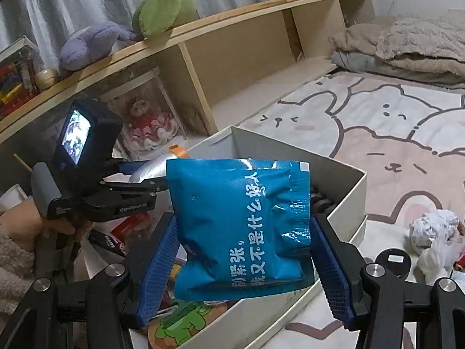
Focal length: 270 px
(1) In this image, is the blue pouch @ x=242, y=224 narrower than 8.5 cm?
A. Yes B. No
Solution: A
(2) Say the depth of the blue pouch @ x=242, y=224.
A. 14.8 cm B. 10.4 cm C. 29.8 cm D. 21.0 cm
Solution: B
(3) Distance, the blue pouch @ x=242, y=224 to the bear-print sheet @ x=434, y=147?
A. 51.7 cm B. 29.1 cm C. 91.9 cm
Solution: A
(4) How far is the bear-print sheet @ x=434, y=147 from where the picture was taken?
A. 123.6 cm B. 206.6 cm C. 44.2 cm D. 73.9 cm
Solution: C
